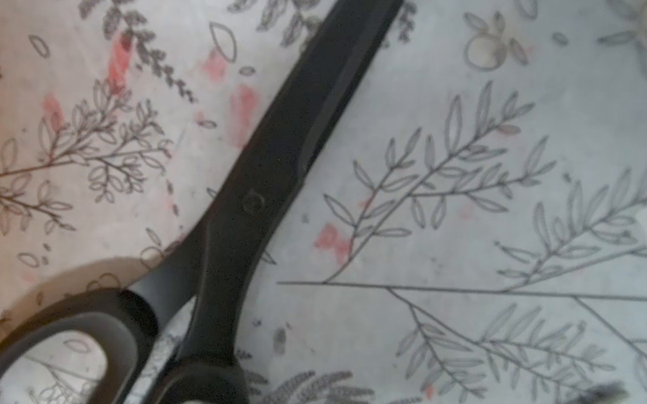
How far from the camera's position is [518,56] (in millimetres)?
90

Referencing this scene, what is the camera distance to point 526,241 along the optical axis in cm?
9.9

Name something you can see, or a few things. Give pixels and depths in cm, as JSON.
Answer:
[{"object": "black scissors", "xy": [267, 180], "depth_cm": 8.4}]

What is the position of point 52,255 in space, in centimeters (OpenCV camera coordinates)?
(-6.5, 1.2, 8.0)

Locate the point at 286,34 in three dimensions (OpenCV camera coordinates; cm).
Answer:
(-0.8, -3.2, 8.1)

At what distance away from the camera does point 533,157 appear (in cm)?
9.5

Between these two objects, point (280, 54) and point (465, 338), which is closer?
point (280, 54)

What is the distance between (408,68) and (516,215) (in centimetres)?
4.0

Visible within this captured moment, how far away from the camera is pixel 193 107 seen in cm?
8.0

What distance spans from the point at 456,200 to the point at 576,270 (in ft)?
0.11

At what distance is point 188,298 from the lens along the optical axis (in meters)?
0.09

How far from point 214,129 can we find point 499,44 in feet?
0.20

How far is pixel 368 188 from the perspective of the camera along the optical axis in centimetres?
9.0

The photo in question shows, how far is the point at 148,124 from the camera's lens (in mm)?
79

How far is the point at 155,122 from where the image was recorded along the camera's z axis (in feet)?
0.26

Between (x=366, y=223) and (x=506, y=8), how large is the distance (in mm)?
48

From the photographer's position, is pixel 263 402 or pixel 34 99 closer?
pixel 34 99
